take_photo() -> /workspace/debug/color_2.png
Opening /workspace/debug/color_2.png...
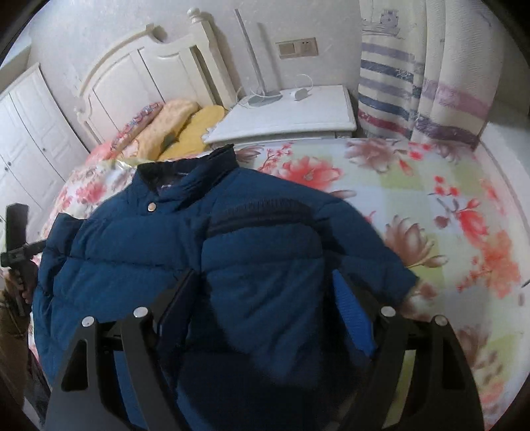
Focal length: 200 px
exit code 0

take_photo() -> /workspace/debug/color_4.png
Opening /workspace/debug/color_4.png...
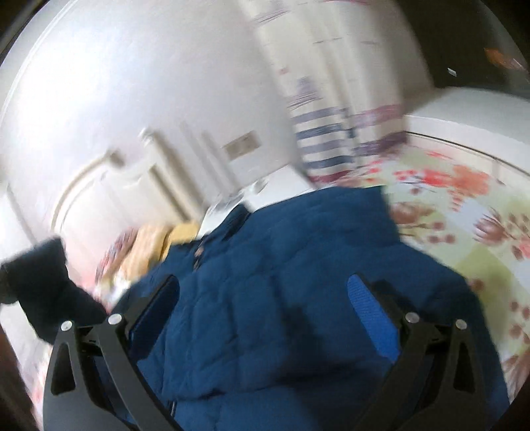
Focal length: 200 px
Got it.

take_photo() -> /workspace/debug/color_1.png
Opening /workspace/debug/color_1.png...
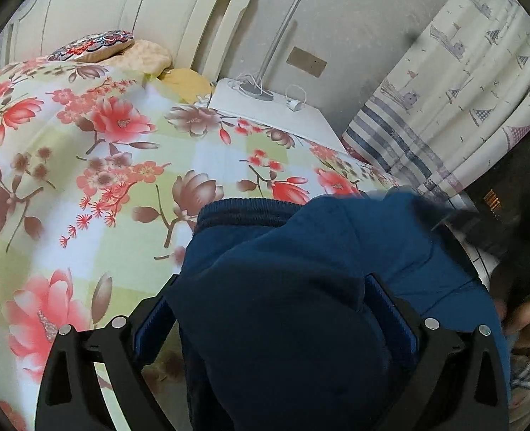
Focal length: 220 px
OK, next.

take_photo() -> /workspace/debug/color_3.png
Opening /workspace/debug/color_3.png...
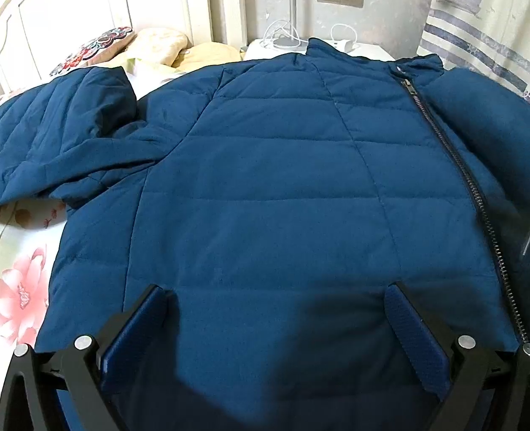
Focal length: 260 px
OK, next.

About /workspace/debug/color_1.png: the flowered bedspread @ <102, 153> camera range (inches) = 6.3
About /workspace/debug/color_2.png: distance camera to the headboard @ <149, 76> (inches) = 32.4
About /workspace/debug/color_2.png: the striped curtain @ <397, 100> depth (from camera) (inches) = 16.9
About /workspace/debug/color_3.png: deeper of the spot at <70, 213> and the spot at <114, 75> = spot at <114, 75>
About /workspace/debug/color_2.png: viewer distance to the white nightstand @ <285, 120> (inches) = 24.8
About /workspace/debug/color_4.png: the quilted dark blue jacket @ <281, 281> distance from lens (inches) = 6.9
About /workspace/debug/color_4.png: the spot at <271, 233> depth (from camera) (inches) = 9.7
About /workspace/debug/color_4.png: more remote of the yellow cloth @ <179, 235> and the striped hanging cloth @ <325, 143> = yellow cloth
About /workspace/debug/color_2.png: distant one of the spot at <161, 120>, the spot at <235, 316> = spot at <161, 120>
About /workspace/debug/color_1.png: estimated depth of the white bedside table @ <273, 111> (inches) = 29.1
